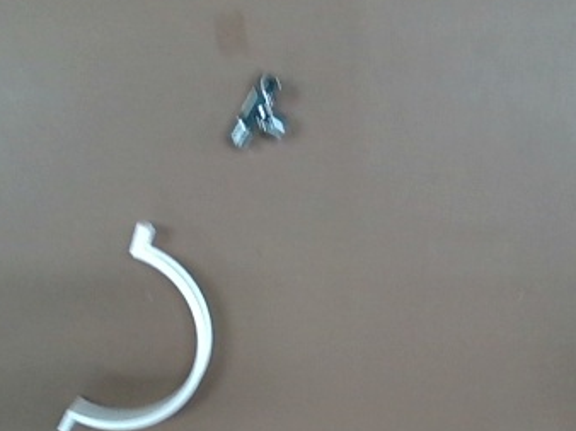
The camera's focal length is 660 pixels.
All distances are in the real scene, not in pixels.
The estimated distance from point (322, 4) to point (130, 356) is thirteen inches.
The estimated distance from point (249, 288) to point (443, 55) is ten inches.
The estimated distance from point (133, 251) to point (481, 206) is eleven inches.
